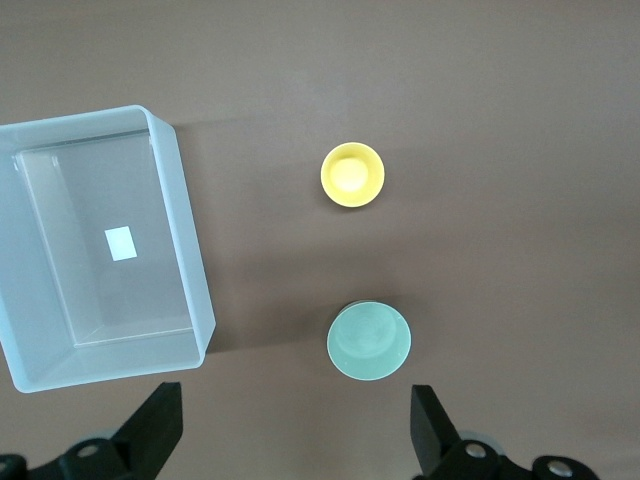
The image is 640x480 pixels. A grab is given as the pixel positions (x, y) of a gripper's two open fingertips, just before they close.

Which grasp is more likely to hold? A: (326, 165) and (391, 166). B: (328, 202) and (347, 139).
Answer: B

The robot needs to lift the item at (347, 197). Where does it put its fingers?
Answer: [[319, 161], [384, 161]]

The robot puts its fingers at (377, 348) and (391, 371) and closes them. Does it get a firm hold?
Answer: Yes

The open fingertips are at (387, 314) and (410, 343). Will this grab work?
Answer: No

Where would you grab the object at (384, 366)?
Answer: [[362, 347], [378, 381]]

